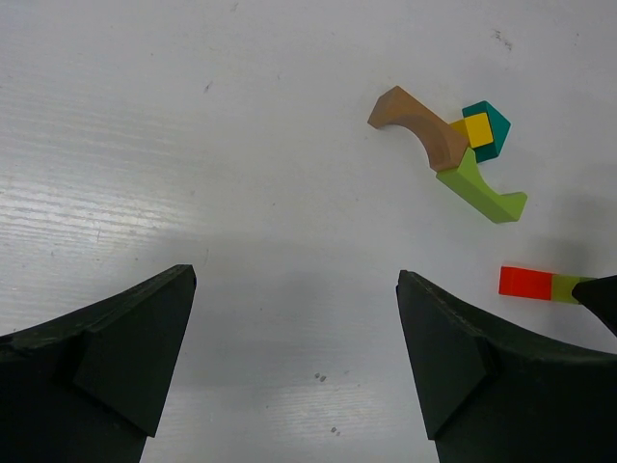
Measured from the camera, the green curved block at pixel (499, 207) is 30.8 centimetres away.
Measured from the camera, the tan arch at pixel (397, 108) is 27.2 centimetres away.
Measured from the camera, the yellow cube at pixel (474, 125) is 29.8 centimetres away.
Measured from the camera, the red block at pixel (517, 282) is 32.6 centimetres away.
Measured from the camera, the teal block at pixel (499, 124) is 30.7 centimetres away.
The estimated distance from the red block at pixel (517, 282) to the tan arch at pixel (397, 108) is 18.4 centimetres.
